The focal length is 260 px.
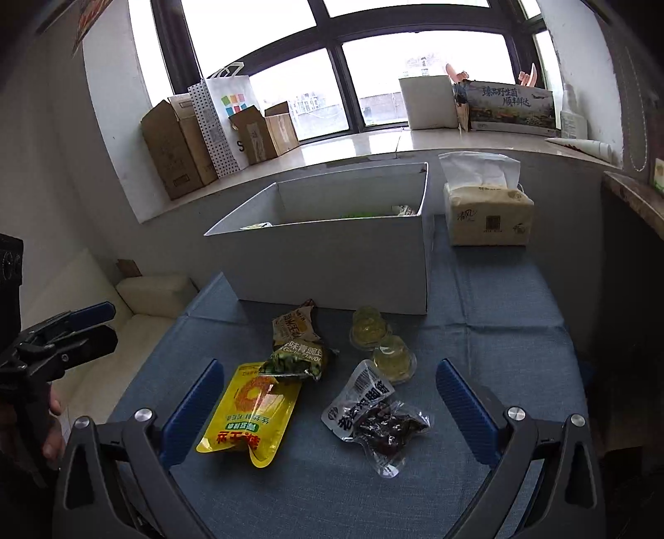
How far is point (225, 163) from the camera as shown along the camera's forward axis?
0.796 metres

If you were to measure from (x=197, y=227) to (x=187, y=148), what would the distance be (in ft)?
1.089

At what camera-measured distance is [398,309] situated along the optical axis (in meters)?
0.281

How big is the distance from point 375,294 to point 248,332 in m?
0.174

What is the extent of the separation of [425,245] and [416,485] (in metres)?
0.214

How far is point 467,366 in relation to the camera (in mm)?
205

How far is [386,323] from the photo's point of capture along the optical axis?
277 millimetres

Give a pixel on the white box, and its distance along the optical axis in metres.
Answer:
(332,265), 0.273 metres

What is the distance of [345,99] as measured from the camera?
2.596 feet

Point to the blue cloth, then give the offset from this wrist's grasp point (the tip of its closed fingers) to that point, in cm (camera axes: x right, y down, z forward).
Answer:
(498, 299), offset (20.2, -2.2, 12.3)

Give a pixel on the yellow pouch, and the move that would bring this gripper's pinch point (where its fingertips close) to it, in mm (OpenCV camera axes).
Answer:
(249, 411), offset (-72, 77, 78)

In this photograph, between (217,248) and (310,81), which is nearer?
(217,248)

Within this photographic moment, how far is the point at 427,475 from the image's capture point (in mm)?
143

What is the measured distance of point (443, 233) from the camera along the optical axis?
0.393m

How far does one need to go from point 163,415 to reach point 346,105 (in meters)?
1.065

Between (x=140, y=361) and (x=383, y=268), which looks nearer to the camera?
(x=383, y=268)

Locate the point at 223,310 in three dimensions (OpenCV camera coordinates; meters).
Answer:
(-0.164, 0.037, 0.384)

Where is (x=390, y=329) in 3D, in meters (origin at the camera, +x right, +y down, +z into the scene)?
(0.069, 0.046, 0.269)

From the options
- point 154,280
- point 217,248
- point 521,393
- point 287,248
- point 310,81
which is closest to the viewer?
point 521,393

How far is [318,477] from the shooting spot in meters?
0.165
